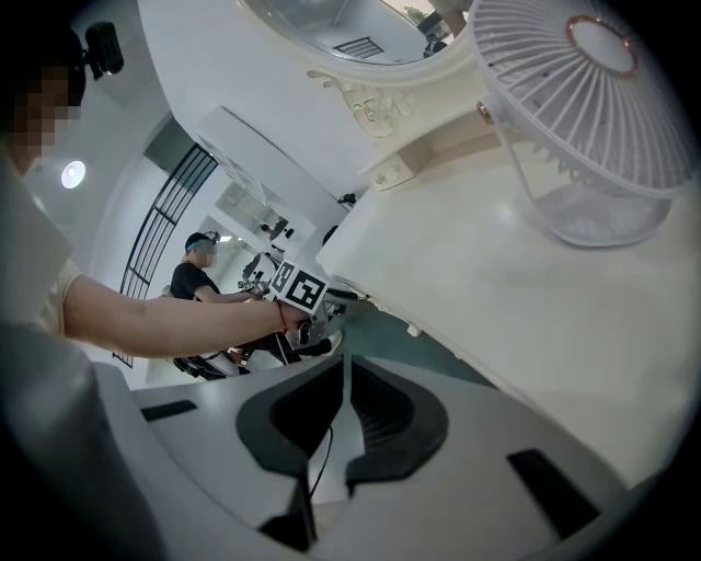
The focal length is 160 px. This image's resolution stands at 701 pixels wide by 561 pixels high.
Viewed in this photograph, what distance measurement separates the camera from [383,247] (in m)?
0.295

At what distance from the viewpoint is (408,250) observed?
0.773 ft

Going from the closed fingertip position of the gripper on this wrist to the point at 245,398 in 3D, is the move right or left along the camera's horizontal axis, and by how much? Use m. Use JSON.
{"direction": "left", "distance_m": 0.033}

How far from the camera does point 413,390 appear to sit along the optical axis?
0.061m

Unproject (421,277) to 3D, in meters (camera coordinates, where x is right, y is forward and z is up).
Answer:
(0.087, 0.188, 0.000)

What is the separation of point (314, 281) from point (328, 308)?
6.6 centimetres

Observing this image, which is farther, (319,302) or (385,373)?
(319,302)

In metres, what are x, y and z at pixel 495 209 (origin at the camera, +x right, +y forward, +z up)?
(0.169, 0.145, 0.078)

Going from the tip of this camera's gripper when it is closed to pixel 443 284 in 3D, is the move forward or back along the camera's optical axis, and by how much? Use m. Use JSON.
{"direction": "forward", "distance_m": 0.053}

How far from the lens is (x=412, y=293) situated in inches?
7.33

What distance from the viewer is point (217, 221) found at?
113.69 inches

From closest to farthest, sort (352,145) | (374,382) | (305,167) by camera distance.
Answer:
(374,382)
(352,145)
(305,167)

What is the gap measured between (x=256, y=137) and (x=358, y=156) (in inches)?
34.20

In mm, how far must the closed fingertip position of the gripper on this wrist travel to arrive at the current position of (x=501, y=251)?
170

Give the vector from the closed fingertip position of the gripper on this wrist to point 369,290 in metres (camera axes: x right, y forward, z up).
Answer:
(0.040, 0.149, 0.032)

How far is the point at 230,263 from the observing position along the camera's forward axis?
374.0 centimetres

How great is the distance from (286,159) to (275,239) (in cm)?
193.1

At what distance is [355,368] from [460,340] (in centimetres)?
9.1

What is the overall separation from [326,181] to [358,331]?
3.900 feet

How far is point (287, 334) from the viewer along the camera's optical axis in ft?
0.996

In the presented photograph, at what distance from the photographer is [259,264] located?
8.245 ft

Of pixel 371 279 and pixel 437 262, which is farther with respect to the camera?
pixel 371 279

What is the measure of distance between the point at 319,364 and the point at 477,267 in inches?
6.31

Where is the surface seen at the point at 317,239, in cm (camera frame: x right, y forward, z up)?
(-22.7, 117.3, 27.6)

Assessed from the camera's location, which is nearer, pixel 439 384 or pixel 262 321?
pixel 439 384

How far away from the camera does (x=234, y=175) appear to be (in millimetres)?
1323

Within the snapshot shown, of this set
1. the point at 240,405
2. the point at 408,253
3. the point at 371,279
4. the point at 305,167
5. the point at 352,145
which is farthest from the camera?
the point at 305,167
